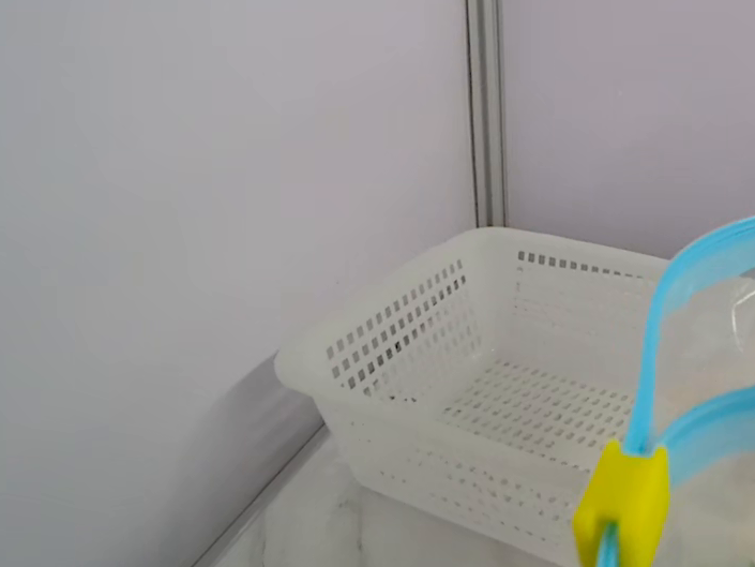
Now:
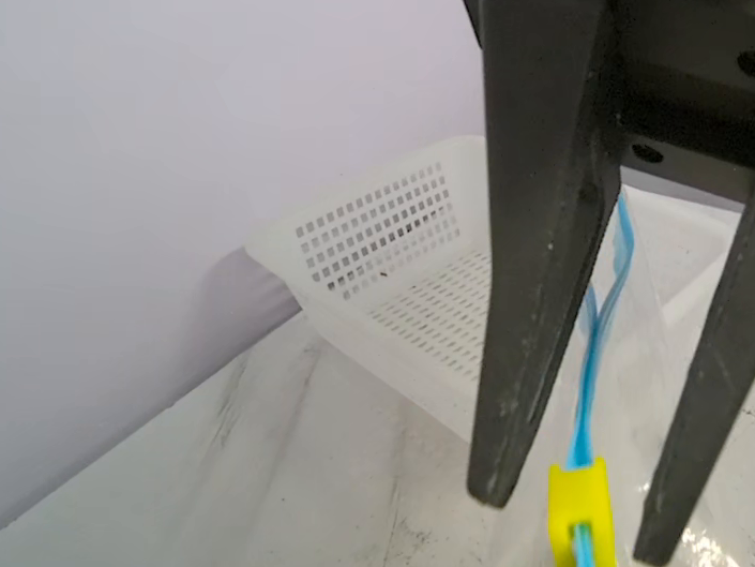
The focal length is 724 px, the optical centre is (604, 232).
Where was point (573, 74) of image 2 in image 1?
moved
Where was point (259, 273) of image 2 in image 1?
[266, 405]
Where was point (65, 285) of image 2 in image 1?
[42, 455]
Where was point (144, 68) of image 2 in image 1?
[153, 149]
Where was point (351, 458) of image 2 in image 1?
out of view
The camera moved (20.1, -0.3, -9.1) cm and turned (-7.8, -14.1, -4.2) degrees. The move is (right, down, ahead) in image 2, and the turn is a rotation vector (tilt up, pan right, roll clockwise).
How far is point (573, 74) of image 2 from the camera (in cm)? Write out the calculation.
Match in image 1: it moved, so can't triangulate
Estimated depth ≈ 11.3 cm
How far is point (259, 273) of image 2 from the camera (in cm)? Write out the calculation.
Match in image 1: (266, 405)
Lens distortion: small, but non-square pixels can throw off triangulation
Estimated depth ≈ 68.0 cm
